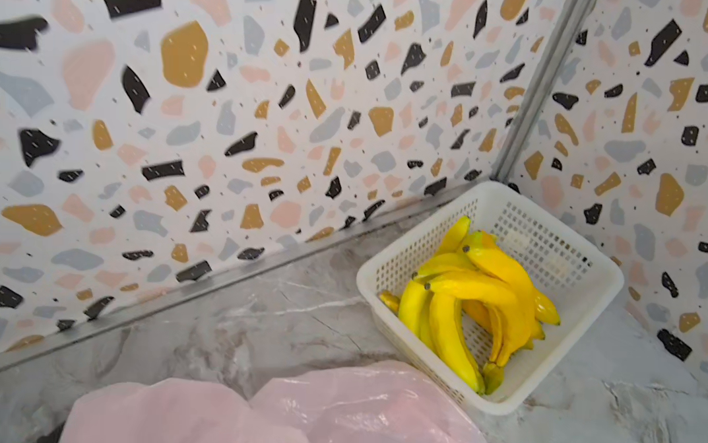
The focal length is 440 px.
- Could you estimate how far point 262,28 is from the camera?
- Around 54.5 cm.
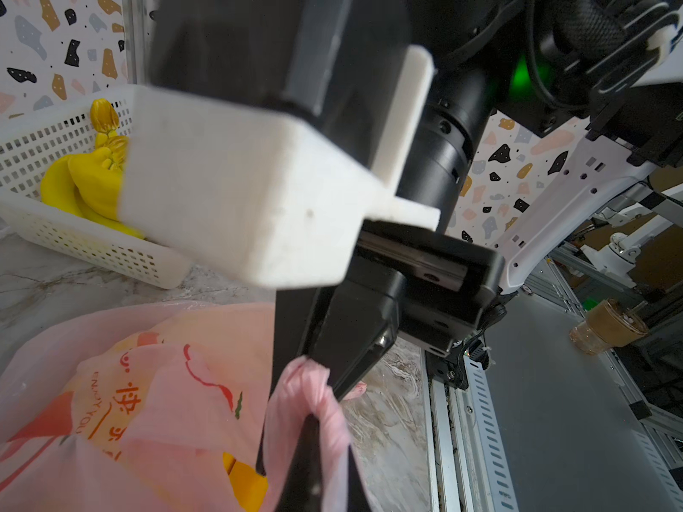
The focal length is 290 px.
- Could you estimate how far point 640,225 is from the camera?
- Around 120.9 cm.
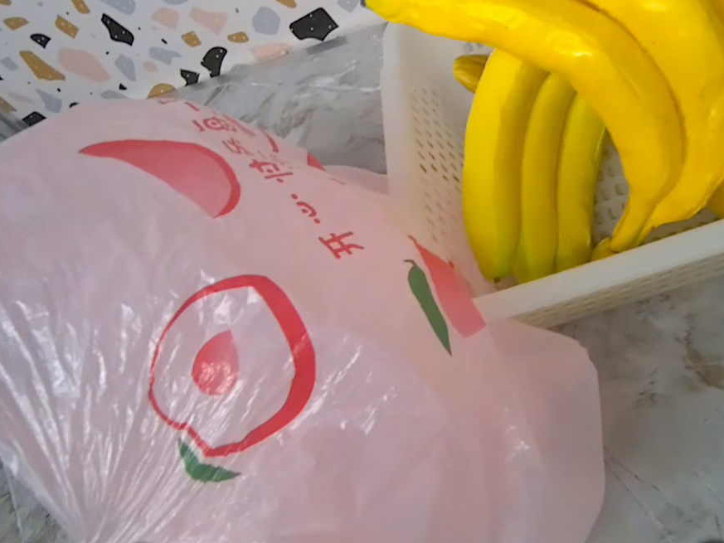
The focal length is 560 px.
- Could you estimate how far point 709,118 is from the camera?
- Around 24.8 cm.
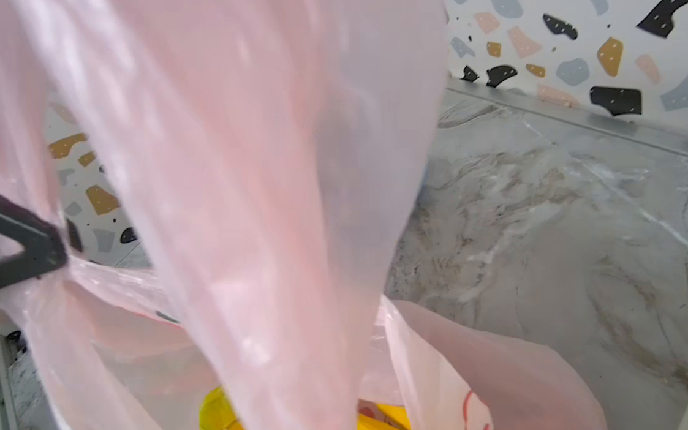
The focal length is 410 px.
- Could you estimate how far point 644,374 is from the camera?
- Around 30.6 cm.
